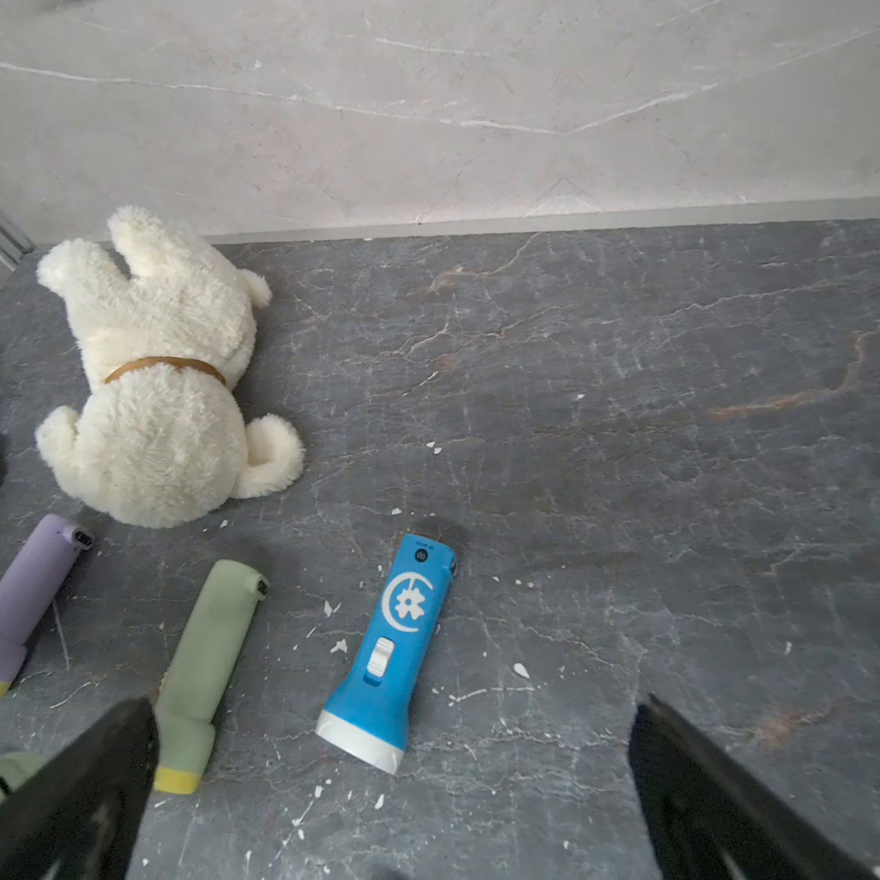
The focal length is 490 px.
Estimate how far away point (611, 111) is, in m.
0.374
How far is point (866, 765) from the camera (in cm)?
22.4
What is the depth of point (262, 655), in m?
0.323
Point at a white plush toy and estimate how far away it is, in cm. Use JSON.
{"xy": [158, 450], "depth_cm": 31.8}
